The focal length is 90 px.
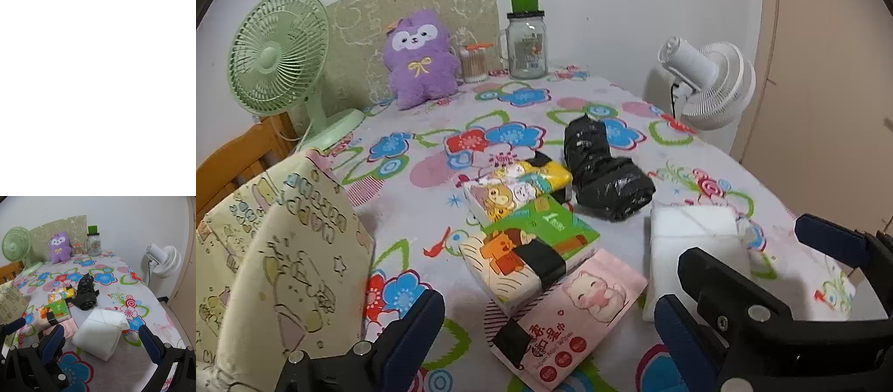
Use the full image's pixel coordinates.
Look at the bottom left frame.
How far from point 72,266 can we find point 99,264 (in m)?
0.127

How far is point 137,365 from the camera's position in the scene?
0.106 meters

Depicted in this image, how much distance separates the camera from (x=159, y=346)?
5.9cm

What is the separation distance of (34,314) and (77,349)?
0.157 m

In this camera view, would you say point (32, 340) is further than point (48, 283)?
No

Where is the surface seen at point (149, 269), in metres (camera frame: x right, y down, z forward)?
(0.379, -0.185, 0.596)

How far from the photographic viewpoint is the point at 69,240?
491 millimetres

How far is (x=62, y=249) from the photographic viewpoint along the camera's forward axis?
464 millimetres

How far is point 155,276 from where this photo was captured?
83.4cm

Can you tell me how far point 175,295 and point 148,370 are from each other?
123.7 cm

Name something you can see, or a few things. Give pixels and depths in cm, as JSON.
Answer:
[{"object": "white pack", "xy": [101, 330], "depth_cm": 14.3}]

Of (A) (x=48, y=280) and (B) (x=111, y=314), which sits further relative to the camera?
(A) (x=48, y=280)

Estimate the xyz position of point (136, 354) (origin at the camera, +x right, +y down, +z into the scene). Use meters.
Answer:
(0.063, 0.100, 0.122)

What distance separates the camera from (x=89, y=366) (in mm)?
113

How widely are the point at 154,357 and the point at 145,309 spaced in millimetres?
151

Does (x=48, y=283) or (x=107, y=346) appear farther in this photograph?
(x=48, y=283)

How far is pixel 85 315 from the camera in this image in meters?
0.196

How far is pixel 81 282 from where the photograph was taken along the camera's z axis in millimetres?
237
